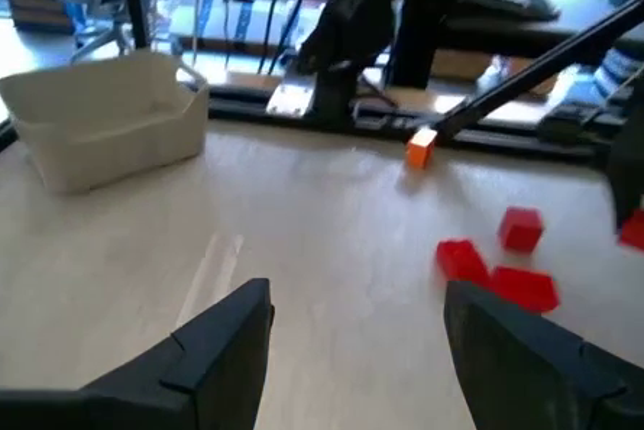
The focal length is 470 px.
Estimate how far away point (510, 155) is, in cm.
58.7
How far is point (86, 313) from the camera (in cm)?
35.9
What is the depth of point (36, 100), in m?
0.50
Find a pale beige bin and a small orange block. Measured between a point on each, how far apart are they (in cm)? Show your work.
Pale beige bin: at (87, 122), depth ≈ 55.2 cm
Small orange block: at (421, 142), depth ≈ 54.2 cm
Difference in the image plane ≈ 39.3 cm
Depth difference = 55.2 - 54.2 = 1.0 cm
Straight-line distance = sqrt(difference in the image plane^2 + depth difference^2) = sqrt(39.3^2 + 1.0^2) = 39.3 cm
